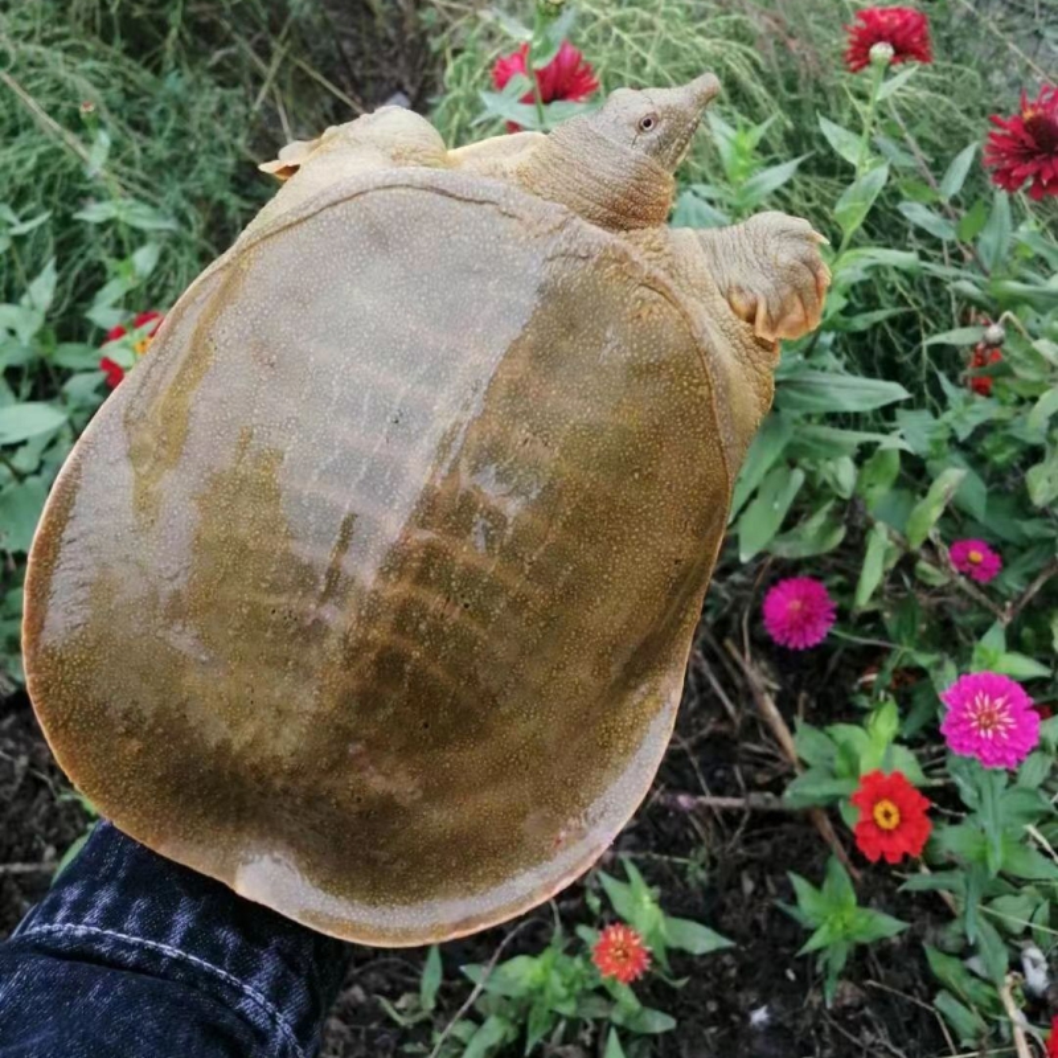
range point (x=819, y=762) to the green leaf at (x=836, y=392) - 228 mm
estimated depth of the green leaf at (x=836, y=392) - 901 mm
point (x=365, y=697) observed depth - 712 mm
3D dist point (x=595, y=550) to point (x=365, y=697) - 123 mm
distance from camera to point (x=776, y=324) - 807 mm
